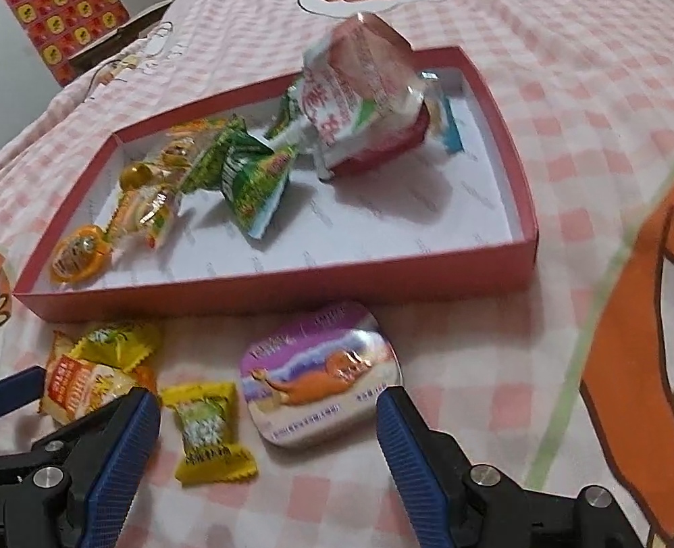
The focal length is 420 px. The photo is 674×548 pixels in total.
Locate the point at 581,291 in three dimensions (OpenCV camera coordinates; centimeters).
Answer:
(10.1, 0.6, 14.9)

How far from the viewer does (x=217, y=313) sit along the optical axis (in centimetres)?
18.4

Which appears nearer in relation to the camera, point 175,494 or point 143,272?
point 175,494

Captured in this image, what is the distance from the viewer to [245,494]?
13.9 centimetres

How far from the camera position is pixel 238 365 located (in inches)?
6.92

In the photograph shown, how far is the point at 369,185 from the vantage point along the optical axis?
0.216 metres

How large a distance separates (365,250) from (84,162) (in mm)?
321

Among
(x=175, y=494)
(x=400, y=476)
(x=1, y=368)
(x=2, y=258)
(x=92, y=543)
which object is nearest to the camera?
(x=92, y=543)

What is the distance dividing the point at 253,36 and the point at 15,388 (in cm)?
52.2

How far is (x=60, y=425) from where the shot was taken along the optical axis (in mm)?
181

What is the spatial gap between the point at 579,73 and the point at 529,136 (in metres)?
0.093

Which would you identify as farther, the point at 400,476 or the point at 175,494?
the point at 175,494

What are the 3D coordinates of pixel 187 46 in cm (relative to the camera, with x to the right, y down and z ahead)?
(-22.2, -36.3, 55.4)

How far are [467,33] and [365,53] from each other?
9.81 inches

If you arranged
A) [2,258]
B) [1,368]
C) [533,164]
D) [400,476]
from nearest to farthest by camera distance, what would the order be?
[400,476] < [533,164] < [1,368] < [2,258]

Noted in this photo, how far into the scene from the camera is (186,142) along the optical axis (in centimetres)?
26.2

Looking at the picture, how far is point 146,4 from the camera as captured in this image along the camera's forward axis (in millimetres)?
2277

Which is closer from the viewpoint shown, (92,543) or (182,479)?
(92,543)

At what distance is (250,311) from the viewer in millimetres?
180

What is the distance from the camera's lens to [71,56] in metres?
1.692

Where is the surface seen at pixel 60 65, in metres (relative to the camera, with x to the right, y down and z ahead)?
(-1.401, -1.136, 1.626)

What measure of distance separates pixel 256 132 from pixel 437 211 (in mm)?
153

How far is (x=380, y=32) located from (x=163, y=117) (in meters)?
0.193
